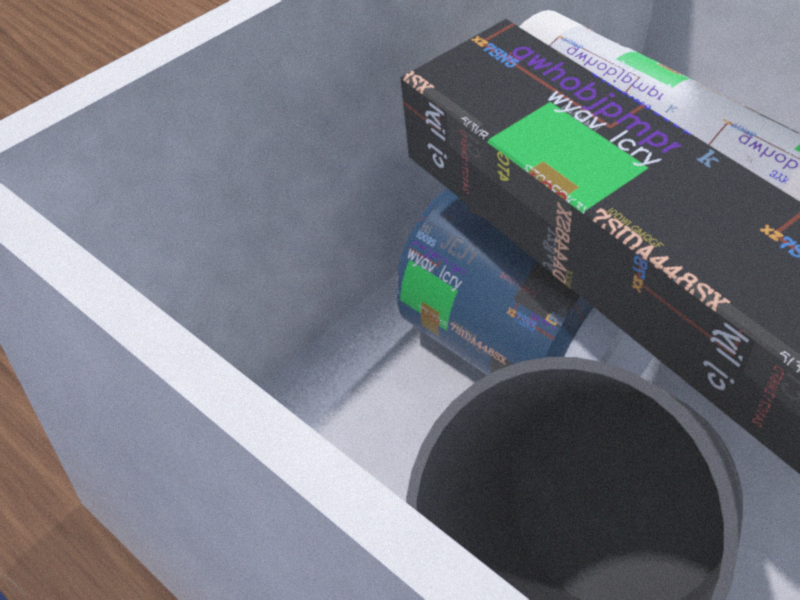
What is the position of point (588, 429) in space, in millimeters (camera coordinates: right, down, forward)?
(67, 46, 328)

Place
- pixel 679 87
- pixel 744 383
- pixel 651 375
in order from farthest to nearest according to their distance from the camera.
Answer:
pixel 651 375
pixel 679 87
pixel 744 383

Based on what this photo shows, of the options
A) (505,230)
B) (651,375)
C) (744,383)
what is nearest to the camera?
(744,383)

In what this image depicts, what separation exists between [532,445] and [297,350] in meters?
0.121

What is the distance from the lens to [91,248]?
279 mm

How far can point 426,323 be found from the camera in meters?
0.375

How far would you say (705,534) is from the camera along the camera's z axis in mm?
309

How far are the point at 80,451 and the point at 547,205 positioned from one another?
0.553ft

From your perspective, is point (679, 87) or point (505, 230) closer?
point (505, 230)

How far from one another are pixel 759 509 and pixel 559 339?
0.107 metres

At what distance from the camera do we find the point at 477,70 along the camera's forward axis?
30.6 cm

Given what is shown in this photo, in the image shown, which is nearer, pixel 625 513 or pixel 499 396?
pixel 499 396

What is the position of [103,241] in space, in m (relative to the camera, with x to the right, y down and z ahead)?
(-0.091, -0.018, 0.281)

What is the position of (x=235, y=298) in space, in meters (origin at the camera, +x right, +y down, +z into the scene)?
(-0.063, -0.001, 0.349)

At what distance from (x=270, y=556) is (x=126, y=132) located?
130mm

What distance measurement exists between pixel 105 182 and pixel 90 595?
0.159 meters

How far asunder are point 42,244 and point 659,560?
223mm

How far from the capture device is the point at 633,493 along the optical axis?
0.319 m

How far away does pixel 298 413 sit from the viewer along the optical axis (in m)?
0.385

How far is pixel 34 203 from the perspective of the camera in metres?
0.254

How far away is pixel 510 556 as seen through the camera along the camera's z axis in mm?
306

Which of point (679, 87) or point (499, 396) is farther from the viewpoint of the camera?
point (679, 87)

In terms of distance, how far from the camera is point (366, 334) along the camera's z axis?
16.29 inches
